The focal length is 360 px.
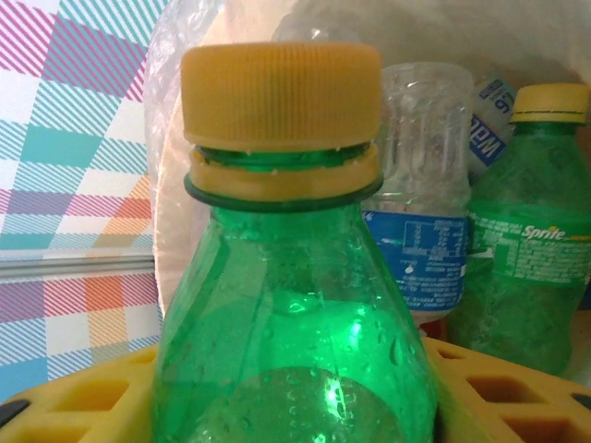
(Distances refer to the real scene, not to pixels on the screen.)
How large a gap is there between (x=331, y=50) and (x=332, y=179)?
0.068ft

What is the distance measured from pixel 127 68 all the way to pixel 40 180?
0.279m

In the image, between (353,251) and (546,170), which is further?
(546,170)

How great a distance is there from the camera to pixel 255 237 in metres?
0.065

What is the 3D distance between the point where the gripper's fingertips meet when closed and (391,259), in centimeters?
9.4

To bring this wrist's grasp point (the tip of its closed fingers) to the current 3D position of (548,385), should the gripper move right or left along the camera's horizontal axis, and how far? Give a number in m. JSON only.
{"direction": "right", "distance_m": 0.045}

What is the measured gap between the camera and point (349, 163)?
0.065m

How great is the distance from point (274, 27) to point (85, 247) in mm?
814

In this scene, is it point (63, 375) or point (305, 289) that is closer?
point (305, 289)

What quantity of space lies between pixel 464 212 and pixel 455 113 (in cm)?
4.9

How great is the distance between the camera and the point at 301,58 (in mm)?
55

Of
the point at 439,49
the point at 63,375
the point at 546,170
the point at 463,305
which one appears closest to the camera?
the point at 546,170

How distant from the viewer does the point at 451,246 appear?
17.3 cm

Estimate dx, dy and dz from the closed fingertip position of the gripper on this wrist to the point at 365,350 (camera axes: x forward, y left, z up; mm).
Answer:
(-30, -11, 13)

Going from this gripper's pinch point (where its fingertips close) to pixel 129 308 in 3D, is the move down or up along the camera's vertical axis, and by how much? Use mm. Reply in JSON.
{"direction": "down", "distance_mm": 192}

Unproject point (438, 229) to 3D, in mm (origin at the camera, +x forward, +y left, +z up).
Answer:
(171, -70, -3)

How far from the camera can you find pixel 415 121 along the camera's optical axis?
173mm

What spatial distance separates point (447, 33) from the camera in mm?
205

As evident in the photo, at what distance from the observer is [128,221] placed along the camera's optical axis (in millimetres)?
783

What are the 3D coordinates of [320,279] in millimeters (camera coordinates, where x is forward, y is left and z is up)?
(64, -5, -10)

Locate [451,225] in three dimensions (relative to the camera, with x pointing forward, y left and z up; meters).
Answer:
(0.173, -0.076, -0.001)

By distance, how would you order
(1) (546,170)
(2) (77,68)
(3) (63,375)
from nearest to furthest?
(1) (546,170)
(2) (77,68)
(3) (63,375)

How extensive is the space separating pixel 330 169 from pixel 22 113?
0.513 m

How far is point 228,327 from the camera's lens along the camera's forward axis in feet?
0.204

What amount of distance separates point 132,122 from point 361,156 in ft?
1.669

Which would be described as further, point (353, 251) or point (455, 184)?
point (455, 184)

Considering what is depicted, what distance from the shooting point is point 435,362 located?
75 millimetres
